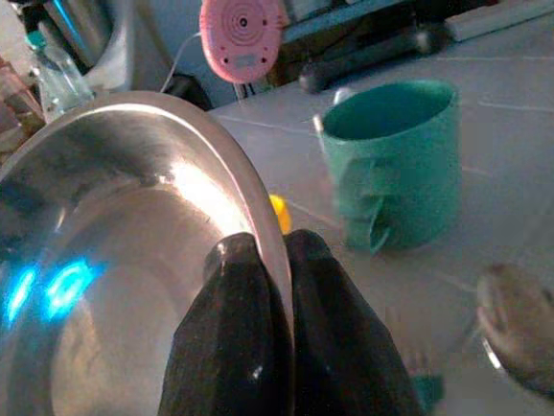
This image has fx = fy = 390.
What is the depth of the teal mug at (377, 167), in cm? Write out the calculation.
True span ≈ 7.6 cm
Edges: (328, 174), (460, 157)
Span in the image = √((460 - 328)² + (174 - 157)²) = 133 px
Depth = focal length × true span / span in the image = 390 × 7.6 / 133 = 22.3 cm
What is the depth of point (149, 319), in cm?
13.7
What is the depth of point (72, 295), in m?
0.17
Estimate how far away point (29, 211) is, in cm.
16.4
